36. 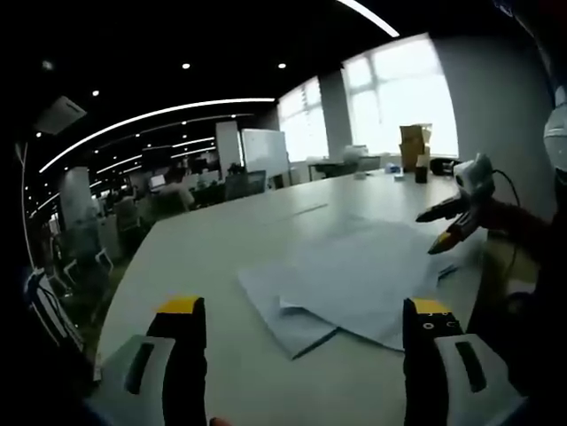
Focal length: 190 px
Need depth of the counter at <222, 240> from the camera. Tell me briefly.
It's about 0.51m away.
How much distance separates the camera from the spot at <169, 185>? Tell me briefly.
Approximately 1.85m.
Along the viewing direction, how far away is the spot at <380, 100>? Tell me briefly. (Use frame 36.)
Looks like 2.26m.
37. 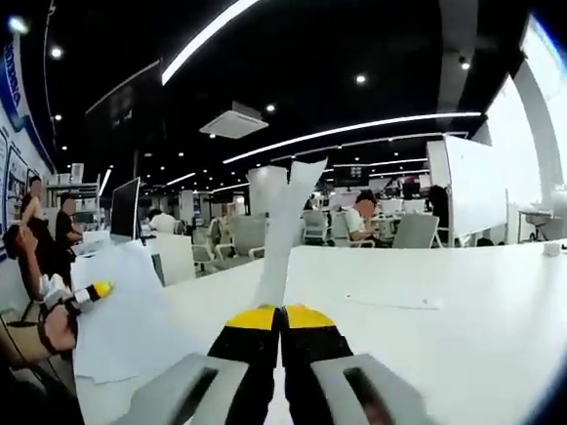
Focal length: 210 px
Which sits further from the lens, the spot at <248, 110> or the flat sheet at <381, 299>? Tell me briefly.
My answer is the spot at <248, 110>.
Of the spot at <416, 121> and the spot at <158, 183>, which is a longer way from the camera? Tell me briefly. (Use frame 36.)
The spot at <158, 183> is further.
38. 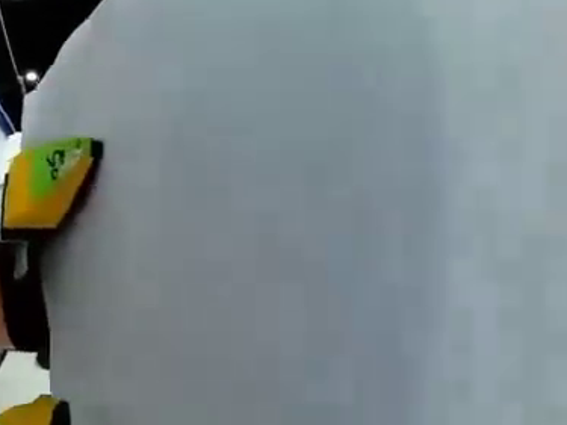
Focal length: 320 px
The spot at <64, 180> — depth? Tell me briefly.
Its depth is about 0.08m.
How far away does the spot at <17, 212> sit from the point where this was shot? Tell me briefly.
About 0.08m from the camera.
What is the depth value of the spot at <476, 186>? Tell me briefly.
Looks like 0.09m.
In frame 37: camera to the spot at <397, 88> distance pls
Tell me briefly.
I'd estimate 2.54m.
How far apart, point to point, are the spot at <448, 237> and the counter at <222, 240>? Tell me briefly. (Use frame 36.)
Straight line: 0.55m.
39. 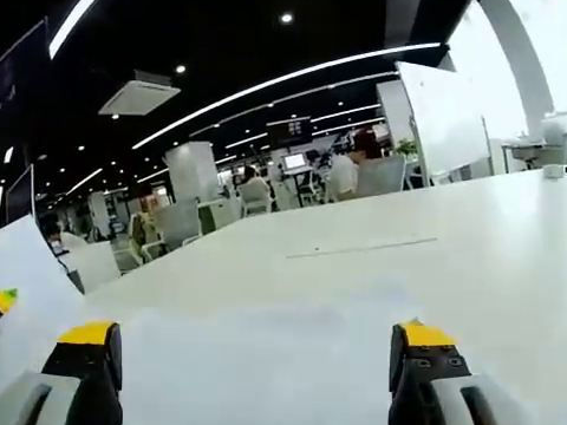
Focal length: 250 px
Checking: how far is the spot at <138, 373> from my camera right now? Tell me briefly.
Approximately 0.19m.
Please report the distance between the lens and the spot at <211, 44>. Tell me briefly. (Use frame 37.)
The spot at <211, 44> sits about 1.66m away.
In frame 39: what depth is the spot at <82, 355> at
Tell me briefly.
The spot at <82, 355> sits about 0.06m away.
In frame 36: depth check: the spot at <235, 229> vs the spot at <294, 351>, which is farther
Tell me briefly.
The spot at <235, 229> is the farther one.
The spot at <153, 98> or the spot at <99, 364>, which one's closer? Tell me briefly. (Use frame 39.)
The spot at <99, 364> sits closer.
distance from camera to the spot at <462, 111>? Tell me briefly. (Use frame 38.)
About 0.09m from the camera.
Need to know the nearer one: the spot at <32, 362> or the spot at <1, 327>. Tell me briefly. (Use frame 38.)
Looks like the spot at <1, 327>.
